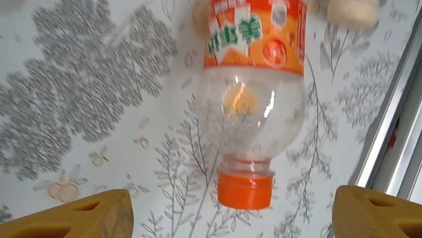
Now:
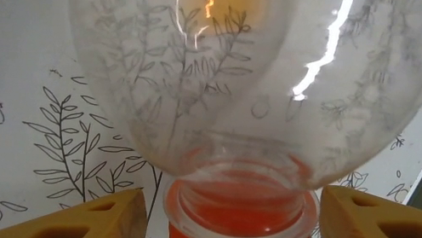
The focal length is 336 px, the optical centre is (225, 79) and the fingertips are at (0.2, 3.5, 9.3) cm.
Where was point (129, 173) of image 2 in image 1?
[195, 178]
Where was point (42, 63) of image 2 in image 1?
[166, 124]
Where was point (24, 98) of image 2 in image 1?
[156, 138]
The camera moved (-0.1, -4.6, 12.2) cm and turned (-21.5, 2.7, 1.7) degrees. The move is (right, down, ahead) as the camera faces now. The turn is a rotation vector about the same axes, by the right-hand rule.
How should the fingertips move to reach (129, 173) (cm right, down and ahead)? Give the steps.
Same point in image 1: (195, 178)
Lens distortion: small
With the camera's turn undone = (195, 178) rotated by (21.5, -2.7, -1.7) degrees = (181, 50)
Parallax in y = 50 - 173 = -123 px
Pixels from centre = 50 - 79 = -29 px
Depth = (focal length * move down - pixels from centre * move ahead) / parallax = (336 * (-4.6) - (-29) * 12.2) / (-123) = (-1545.6 - (-353.8)) / (-123) = -1191.8 / (-123) = 9.7 cm
Right of the camera = (x - centre x) * depth / focal length = (129 - 225) * 9.7 / 336 = -2.8 cm
Down from the camera = (y - centre y) * depth / focal length = (173 - 79) * 9.7 / 336 = 2.7 cm
From the fingertips = (right, down, depth) - fingertips = (-2.8, 2.7, 9.7) - (0.2, 3.5, 9.3) = (-3.0, -0.8, 0.4) cm
Between the fingers? maybe
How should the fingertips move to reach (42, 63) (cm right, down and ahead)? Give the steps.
Same point in image 1: (166, 124)
Lens distortion: small
With the camera's turn undone = (166, 124) rotated by (21.5, -2.7, -1.7) degrees = (147, -2)
Parallax in x = 147 - 42 = 105 px
Pixels from centre = 147 - 225 = -78 px
Depth = (focal length * move right - pixels from centre * move ahead) / parallax = (336 * (-0.1) - (-78) * 12.2) / 105 = (-33.6 - (-951.6)) / 105 = 918 / 105 = 8.7 cm
Right of the camera = (x - centre x) * depth / focal length = (42 - 225) * 8.7 / 336 = -4.7 cm
Down from the camera = (y - centre y) * depth / focal length = (63 - 79) * 8.7 / 336 = -0.4 cm
From the fingertips = (right, down, depth) - fingertips = (-4.7, -0.4, 8.7) - (0.2, 3.5, 9.3) = (-4.9, -3.9, -0.6) cm
Between the fingers? no
